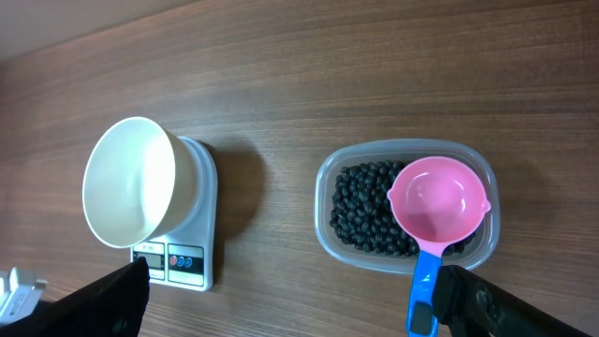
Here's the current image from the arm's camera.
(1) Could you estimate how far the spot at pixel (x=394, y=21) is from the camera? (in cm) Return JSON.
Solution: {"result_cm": 38.4}
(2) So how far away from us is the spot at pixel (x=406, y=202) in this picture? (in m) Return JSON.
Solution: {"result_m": 0.276}
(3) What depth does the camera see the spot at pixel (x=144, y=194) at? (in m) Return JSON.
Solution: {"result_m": 0.449}
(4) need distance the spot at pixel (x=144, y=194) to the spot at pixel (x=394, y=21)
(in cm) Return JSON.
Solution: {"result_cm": 42.2}
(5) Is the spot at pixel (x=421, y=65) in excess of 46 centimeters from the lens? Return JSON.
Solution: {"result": false}
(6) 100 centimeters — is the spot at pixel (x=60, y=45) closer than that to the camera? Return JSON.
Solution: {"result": true}
